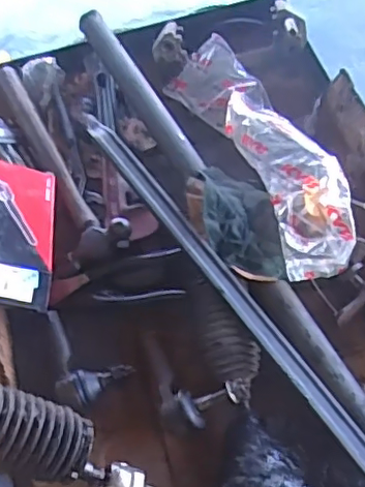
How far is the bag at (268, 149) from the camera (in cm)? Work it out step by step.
Opposite edges: (200, 46), (346, 268)
Real size ≈ 31.4 cm
Size in the image = √((346 - 200)² + (268 - 46)²) = 266 px
Focal length ≈ 600 px
Depth = focal length × real size / size in the image = 600 × 31.4 / 266 = 70.8 cm
